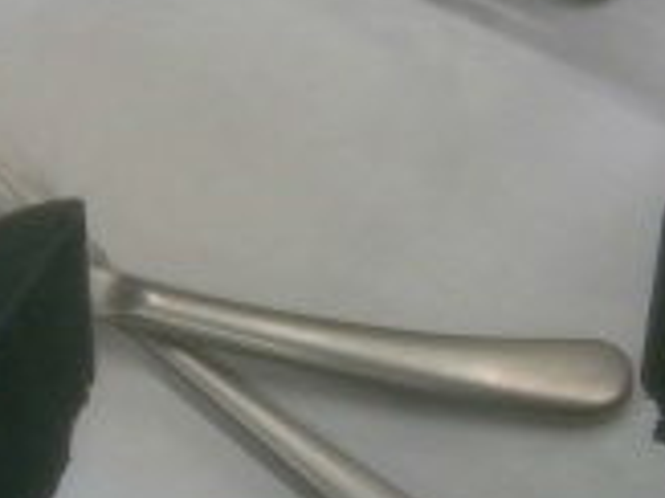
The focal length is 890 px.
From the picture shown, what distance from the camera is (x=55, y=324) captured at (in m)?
0.086

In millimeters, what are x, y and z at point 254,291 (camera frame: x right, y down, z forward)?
(-19, 10, 216)

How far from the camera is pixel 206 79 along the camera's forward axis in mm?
261

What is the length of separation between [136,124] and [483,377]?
124mm

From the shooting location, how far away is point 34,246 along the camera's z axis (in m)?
0.085

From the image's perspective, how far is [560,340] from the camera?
0.198 meters

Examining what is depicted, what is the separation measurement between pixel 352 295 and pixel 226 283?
31mm

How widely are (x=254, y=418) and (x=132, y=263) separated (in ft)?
0.185

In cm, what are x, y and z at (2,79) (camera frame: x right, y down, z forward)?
(-10.3, -5.3, 27.0)

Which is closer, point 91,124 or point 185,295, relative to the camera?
point 185,295

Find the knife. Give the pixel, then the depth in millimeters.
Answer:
(365, 340), 198 millimeters

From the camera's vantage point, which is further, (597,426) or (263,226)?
(263,226)

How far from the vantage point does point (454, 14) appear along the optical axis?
266 mm

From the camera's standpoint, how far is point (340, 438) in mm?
193

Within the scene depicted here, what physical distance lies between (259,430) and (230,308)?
0.029 meters

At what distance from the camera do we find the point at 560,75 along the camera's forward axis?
248 millimetres

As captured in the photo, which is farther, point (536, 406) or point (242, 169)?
point (242, 169)

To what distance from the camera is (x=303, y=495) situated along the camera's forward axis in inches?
7.32
